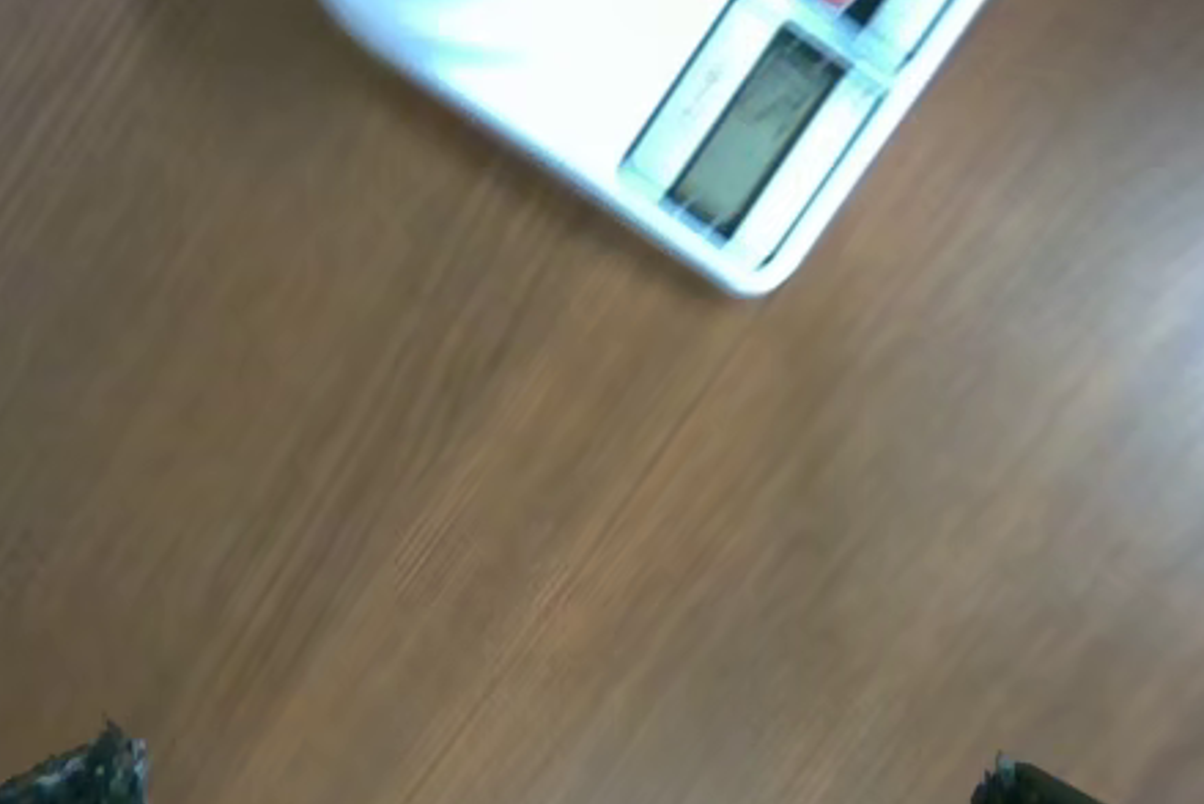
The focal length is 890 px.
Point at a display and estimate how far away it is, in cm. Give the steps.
Position in the image: (793, 78)
Edges: (696, 215), (815, 47)
Size in pixels = sqrt((815 - 696)^2 + (215 - 47)^2) = 206 px
True size ≈ 6.1 cm
Depth = focal length * true size / size in pixels = 890 * 6.1 / 206 = 26.4 cm
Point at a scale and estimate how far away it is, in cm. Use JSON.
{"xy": [708, 102], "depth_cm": 26.9}
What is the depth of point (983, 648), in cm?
28.3
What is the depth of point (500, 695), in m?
0.303
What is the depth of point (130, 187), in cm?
31.5
